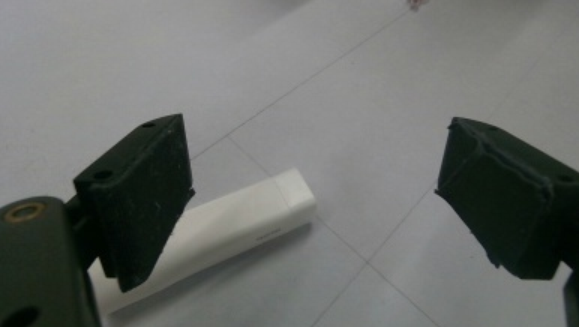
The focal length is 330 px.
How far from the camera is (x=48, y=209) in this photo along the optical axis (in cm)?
6.7

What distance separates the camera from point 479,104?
0.190 m

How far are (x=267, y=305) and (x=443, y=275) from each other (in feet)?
0.242

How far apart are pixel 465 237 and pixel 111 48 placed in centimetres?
22.4

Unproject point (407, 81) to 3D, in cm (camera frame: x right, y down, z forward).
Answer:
(7.2, -5.0, 19.8)

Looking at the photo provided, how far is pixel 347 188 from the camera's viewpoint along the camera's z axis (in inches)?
6.11

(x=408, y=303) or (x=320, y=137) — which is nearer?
(x=408, y=303)

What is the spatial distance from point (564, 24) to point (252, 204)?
27.5 cm

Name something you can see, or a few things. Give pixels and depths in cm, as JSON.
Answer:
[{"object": "white eraser-like block", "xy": [224, 233], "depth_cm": 12.0}]

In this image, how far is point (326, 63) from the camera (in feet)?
0.671

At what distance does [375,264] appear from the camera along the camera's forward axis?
0.135m

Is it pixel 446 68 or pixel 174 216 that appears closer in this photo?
pixel 174 216

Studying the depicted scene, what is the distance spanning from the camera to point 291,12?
0.764 feet

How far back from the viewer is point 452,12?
0.242m

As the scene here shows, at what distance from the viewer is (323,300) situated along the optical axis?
0.415ft

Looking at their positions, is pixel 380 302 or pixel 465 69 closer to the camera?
pixel 380 302

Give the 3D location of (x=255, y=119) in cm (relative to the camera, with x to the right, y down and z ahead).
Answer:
(-1.8, -2.4, 17.7)

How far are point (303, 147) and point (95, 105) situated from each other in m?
0.115
